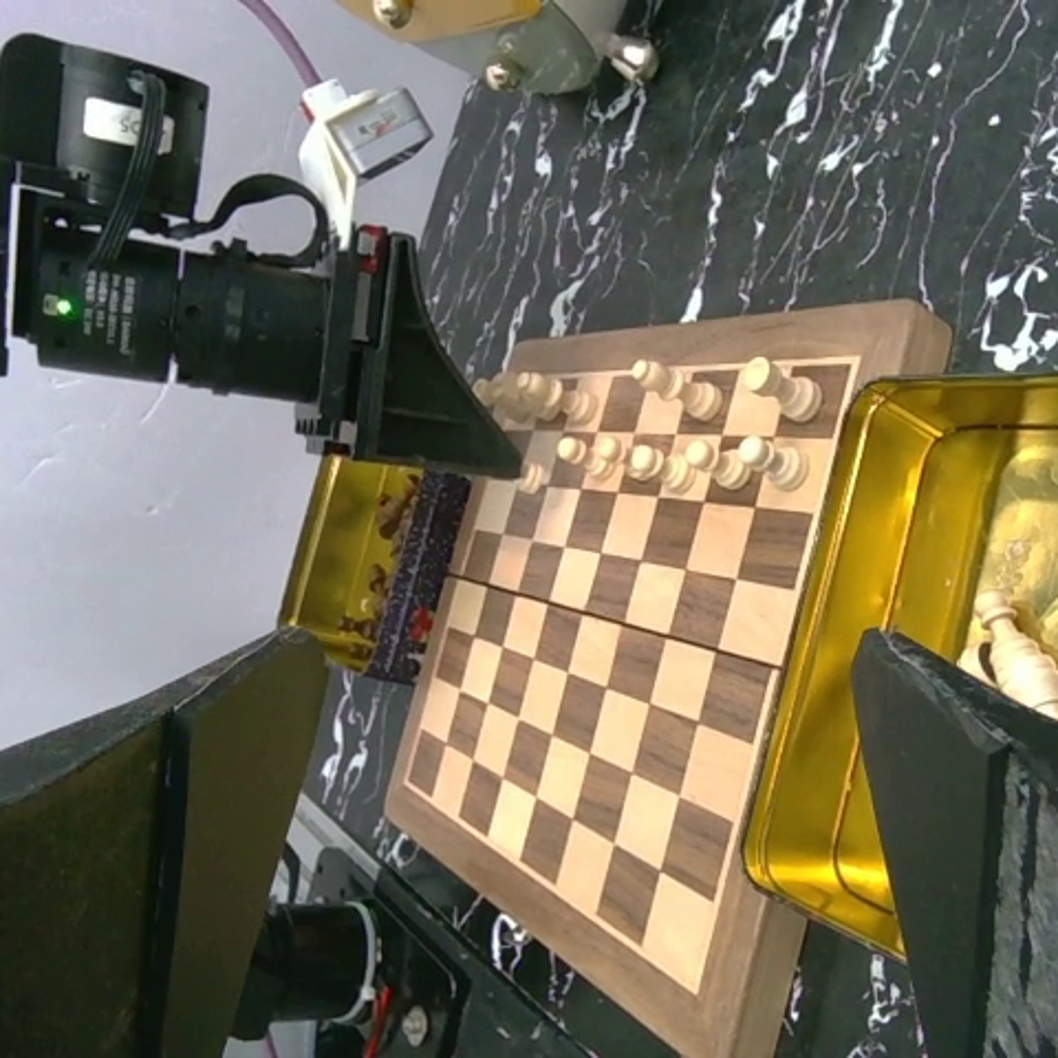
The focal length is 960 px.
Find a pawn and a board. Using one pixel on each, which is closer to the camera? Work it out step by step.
Pawn: at (770, 457), depth ~ 35.4 cm
Board: at (620, 596), depth ~ 43.2 cm
Compare the depths: 35.4 < 43.2
Closer to the camera: pawn
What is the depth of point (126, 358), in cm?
37.1
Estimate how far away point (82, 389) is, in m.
0.711
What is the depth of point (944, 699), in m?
0.110
